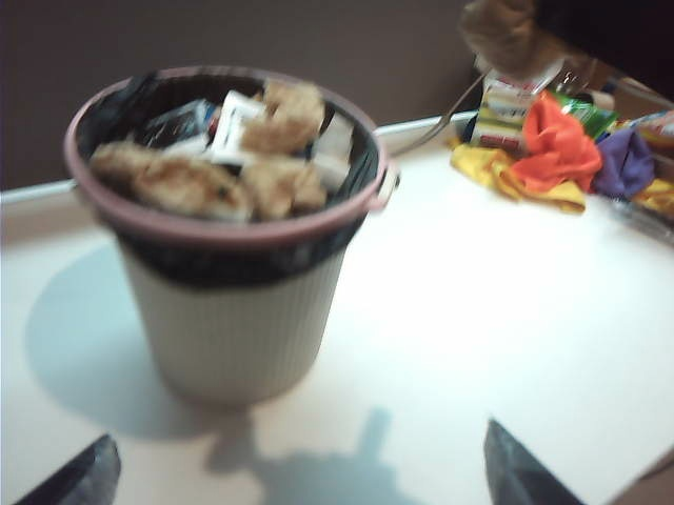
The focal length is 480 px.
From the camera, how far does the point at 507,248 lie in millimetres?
764

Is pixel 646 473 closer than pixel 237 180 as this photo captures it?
No

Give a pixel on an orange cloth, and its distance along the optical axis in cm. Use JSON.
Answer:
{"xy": [556, 142], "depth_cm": 87.5}

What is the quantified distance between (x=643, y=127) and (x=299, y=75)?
645 millimetres

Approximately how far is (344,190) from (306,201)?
4.1cm

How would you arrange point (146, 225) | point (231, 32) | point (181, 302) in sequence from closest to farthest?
point (146, 225)
point (181, 302)
point (231, 32)

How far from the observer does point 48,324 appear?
54.8 centimetres

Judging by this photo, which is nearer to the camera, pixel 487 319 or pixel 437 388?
pixel 437 388

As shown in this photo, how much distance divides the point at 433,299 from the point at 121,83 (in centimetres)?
44.8

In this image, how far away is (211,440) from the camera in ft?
1.552

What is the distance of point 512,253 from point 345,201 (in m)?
0.485

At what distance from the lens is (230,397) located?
0.479 m

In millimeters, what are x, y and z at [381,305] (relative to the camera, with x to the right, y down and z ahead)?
(48, 69, 636)

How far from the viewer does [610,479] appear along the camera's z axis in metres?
0.495

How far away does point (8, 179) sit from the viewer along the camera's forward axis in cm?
65.3

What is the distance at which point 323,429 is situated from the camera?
49.6 cm

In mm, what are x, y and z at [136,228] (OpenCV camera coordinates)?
(-136, -16, 313)

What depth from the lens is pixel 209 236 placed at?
1.000 ft
